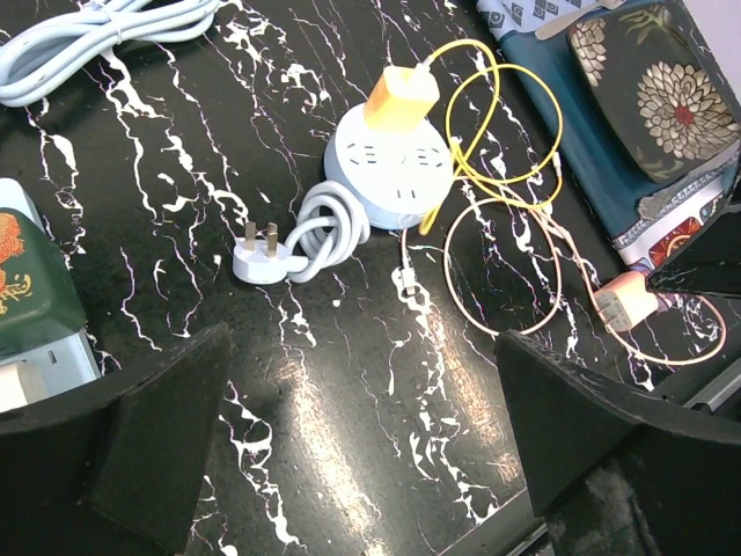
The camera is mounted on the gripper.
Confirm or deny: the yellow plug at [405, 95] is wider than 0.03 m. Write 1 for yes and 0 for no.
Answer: 1
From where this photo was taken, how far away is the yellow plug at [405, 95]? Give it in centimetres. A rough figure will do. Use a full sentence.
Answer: In this image, the depth of the yellow plug at [405, 95] is roughly 31 cm.
